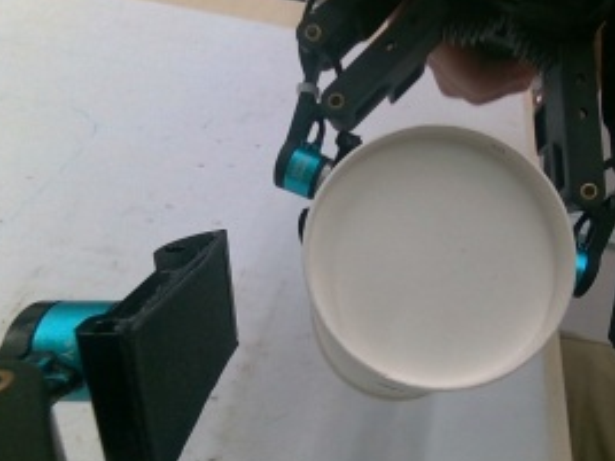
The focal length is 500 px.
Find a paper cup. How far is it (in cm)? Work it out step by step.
Position in the image: (441, 241)
Endpoints: (308, 280), (571, 235)
Span in the image = √((571 − 308)² + (280 − 235)²) = 267 px
Actual span ≈ 6.3 cm
Distance from the camera = focal length × actual span / span in the image = 500 × 6.3 / 267 = 11.8 cm
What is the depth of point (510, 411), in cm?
23.7
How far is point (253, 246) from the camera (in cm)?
28.6
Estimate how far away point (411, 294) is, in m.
0.115
